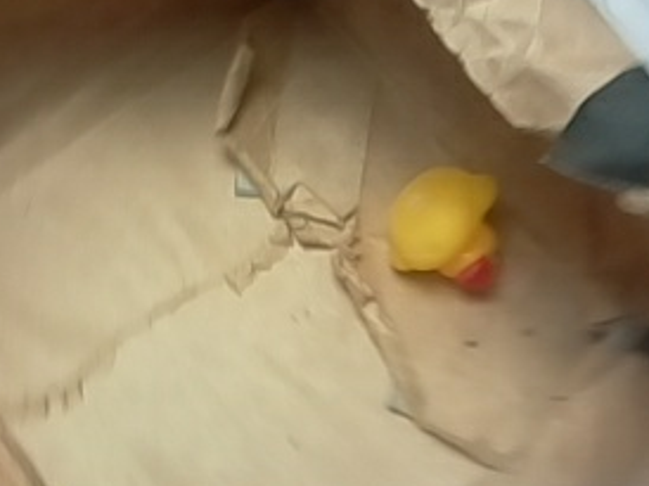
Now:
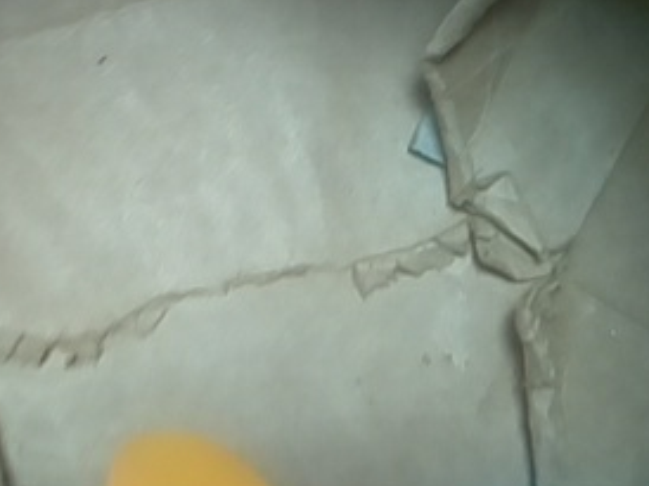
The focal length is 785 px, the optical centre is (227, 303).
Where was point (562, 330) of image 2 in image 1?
[372, 266]
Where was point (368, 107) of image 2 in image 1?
[201, 177]
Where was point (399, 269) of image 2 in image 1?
[255, 268]
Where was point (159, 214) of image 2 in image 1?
[92, 288]
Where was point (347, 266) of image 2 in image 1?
[221, 279]
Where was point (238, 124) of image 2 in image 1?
[123, 216]
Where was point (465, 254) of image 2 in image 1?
[292, 243]
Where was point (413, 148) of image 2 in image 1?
[237, 191]
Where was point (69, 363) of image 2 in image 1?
[64, 406]
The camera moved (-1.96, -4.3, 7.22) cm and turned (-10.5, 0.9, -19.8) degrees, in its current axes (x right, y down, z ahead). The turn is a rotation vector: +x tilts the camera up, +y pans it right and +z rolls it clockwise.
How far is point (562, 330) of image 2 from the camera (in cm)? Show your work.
Same point in image 1: (372, 266)
Lens distortion: small
Without the rotation = (372, 266) rotated by (10.5, -0.9, 19.8) degrees = (391, 173)
Parallax in x = 391 - 562 = -171 px
Pixels from centre = 391 - 227 = 164 px
Depth = (focal length * move right - pixels from centre * move ahead) / parallax = (785 * (-1.96) - 164 * 7.22) / (-171) = (-1538.6 - 1184.08) / (-171) = -2722.68 / (-171) = 15.9 cm
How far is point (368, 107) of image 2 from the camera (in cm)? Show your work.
Same point in image 1: (201, 177)
Lens distortion: small
Without the rotation = (201, 177) rotated by (10.5, -0.9, 19.8) degrees = (259, 22)
Parallax in x = 259 - 368 = -109 px
Pixels from centre = 259 - 227 = 32 px
Depth = (focal length * move right - pixels from centre * move ahead) / parallax = (785 * (-1.96) - 32 * 7.22) / (-109) = (-1538.6 - 231.04) / (-109) = -1769.64 / (-109) = 16.2 cm
